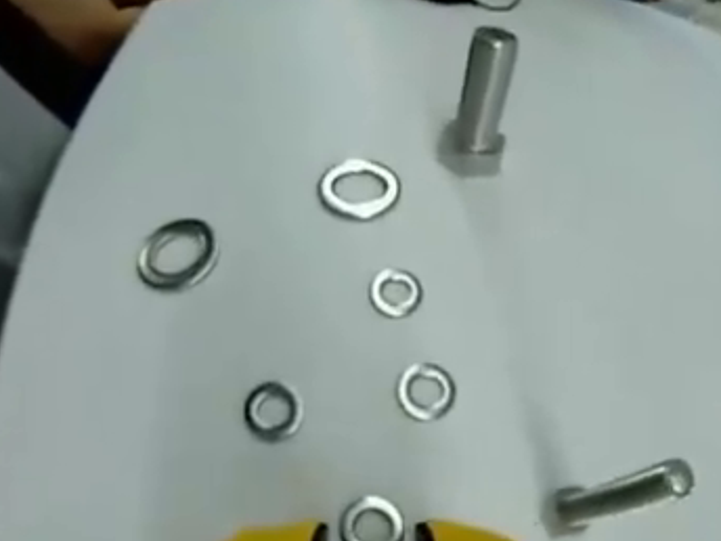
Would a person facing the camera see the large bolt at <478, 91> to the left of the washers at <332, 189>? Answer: yes
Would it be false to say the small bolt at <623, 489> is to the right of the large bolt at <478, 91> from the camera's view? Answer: no
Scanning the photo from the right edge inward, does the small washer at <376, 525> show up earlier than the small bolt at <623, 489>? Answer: no
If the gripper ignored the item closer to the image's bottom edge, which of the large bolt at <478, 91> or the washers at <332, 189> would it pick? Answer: the large bolt
